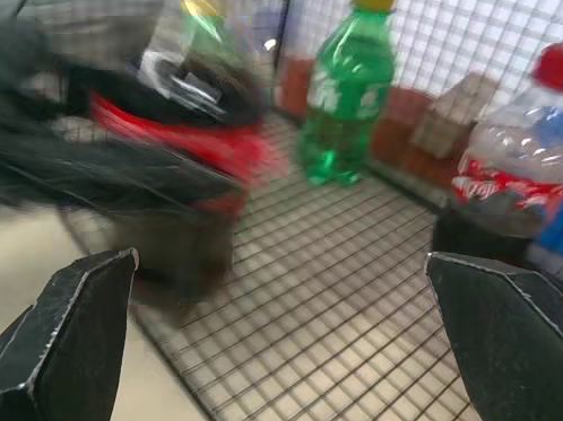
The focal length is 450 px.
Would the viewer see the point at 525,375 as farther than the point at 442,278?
No

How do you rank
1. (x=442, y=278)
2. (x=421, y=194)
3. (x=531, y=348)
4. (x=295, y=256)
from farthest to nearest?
(x=421, y=194) > (x=295, y=256) > (x=442, y=278) > (x=531, y=348)

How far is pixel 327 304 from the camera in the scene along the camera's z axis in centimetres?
30.3

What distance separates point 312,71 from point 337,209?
119mm

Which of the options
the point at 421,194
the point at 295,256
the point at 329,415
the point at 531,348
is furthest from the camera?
the point at 421,194

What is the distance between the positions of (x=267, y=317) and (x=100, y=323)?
0.216 m

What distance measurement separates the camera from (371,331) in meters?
0.291

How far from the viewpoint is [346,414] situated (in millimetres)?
243

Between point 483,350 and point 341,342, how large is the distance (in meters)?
0.205

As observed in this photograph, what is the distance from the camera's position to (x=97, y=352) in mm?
73

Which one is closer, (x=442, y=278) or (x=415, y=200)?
(x=442, y=278)

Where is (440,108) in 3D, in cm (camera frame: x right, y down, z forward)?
(14.6, -9.4, 42.2)

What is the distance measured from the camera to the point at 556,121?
265 millimetres

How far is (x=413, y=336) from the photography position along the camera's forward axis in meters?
0.293

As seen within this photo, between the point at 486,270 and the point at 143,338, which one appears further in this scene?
the point at 143,338

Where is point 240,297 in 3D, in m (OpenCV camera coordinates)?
(-0.028, 0.058, 0.294)

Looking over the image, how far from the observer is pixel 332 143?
1.283ft

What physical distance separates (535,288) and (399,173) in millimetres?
387

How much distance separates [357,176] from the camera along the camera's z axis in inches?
16.85

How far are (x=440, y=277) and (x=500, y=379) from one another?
0.028 meters

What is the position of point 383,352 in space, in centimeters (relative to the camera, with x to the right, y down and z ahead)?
(6.3, 8.8, 27.9)

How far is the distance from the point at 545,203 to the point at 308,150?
0.641ft

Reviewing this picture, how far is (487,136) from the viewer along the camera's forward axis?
11.16 inches
